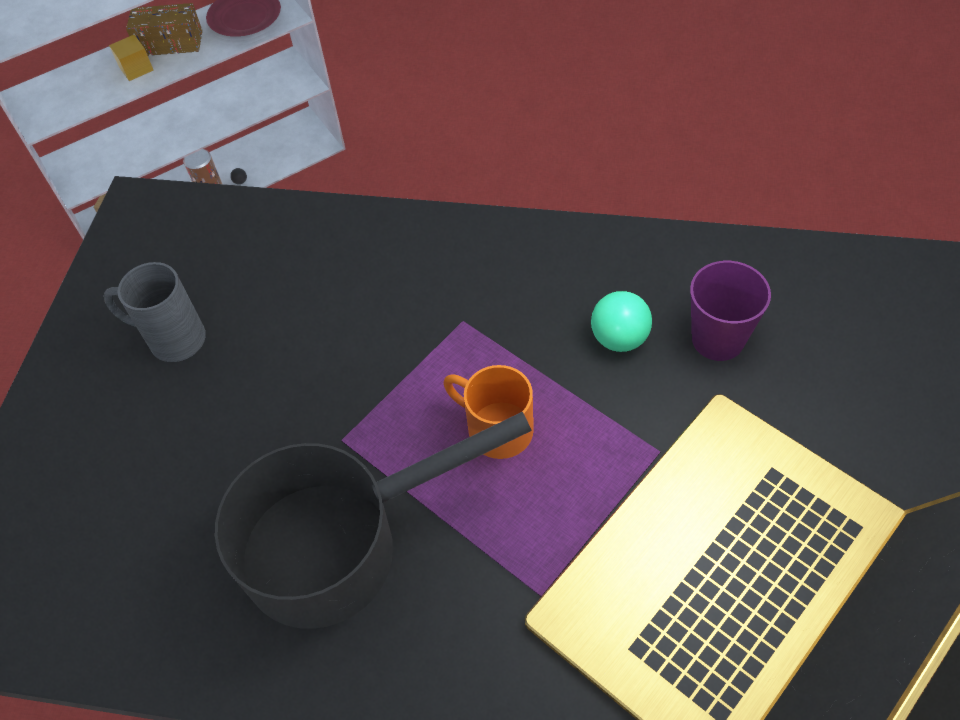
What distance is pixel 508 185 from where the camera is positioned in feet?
7.643

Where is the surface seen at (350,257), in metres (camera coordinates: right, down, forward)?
(-0.172, -0.136, 1.275)

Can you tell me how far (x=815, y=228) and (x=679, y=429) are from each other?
1279 millimetres

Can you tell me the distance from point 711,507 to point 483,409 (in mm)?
280

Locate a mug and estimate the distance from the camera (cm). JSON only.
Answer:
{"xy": [495, 403], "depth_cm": 113.0}

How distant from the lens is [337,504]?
3.521 feet

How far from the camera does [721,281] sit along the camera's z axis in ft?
3.724

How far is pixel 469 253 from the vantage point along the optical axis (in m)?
1.267

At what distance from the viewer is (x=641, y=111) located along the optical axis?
2.444 m

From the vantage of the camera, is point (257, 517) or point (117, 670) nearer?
point (117, 670)

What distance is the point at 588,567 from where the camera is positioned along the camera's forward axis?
1008mm

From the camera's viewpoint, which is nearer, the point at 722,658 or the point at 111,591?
the point at 722,658

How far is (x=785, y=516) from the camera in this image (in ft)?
3.362

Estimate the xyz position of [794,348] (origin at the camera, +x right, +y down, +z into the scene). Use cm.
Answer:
(37.8, -1.4, 115.6)

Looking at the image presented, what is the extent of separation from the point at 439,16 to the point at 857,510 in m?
2.082

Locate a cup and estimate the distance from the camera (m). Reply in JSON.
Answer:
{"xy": [727, 302], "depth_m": 1.158}

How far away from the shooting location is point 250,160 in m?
2.421

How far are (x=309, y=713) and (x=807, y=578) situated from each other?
52.1 centimetres

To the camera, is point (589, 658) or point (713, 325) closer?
point (589, 658)
